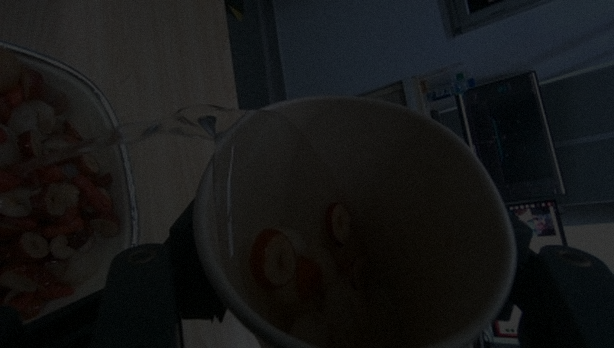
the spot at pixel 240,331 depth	41.7 centimetres
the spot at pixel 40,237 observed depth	15.1 centimetres
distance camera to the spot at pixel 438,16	128.7 centimetres
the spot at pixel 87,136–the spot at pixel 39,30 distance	17.2 centimetres
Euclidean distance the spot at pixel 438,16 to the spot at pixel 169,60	124.8 centimetres
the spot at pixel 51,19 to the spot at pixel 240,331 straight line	40.4 centimetres
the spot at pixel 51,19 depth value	29.1 centimetres
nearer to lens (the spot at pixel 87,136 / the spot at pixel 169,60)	The spot at pixel 87,136
